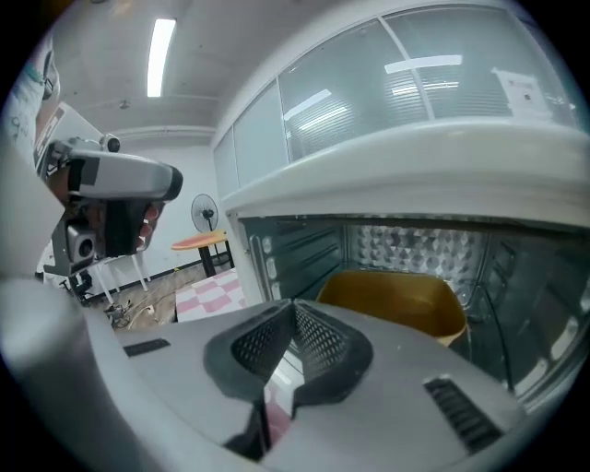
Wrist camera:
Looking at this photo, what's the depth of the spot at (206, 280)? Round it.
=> About 49 cm
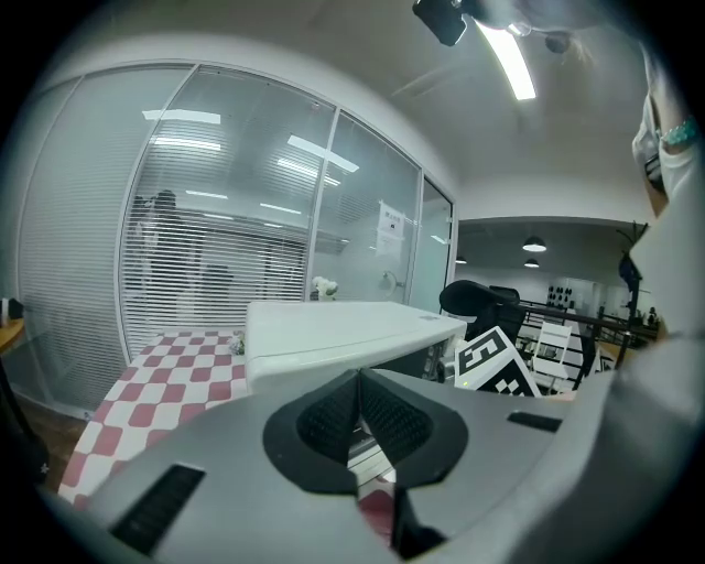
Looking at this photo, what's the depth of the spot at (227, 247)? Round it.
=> About 72 cm
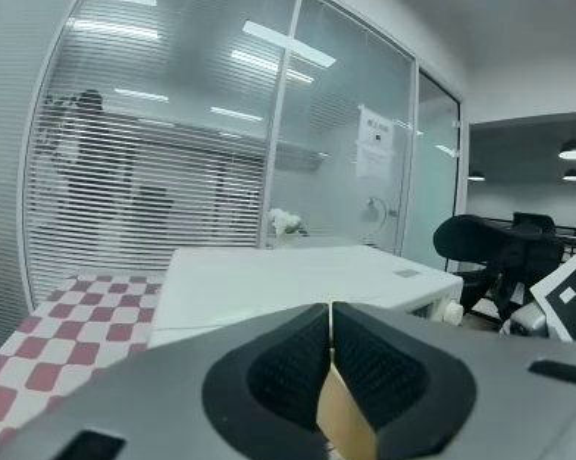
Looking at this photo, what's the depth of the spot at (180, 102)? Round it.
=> About 80 cm
